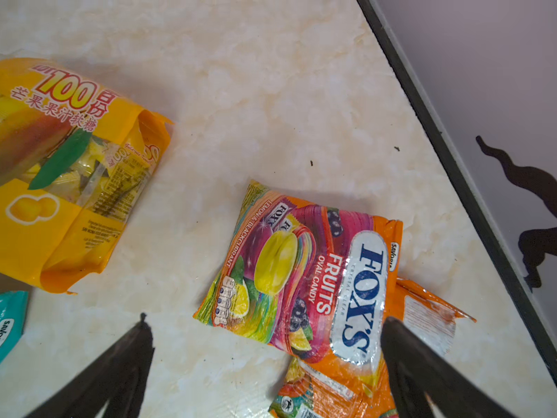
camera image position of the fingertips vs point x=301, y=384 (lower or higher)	higher
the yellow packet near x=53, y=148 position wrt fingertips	16.2 centimetres to the left, then 3.8 centimetres up, then 11.8 centimetres forward
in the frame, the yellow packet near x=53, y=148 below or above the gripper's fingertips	above
